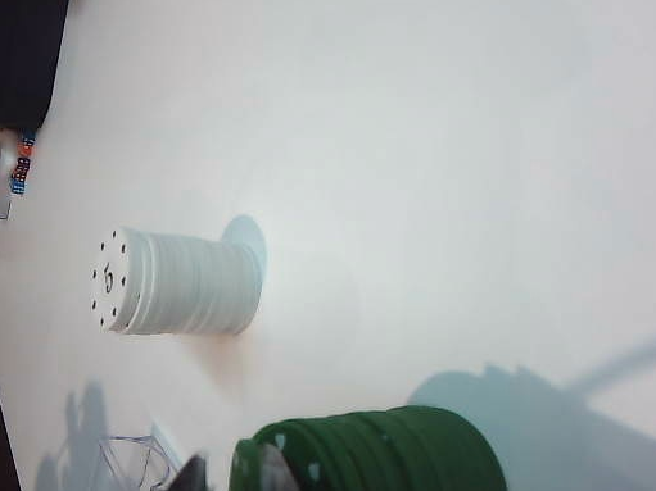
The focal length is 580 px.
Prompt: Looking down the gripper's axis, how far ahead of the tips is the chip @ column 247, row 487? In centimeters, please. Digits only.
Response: 1.6

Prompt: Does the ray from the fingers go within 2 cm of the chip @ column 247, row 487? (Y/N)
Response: N

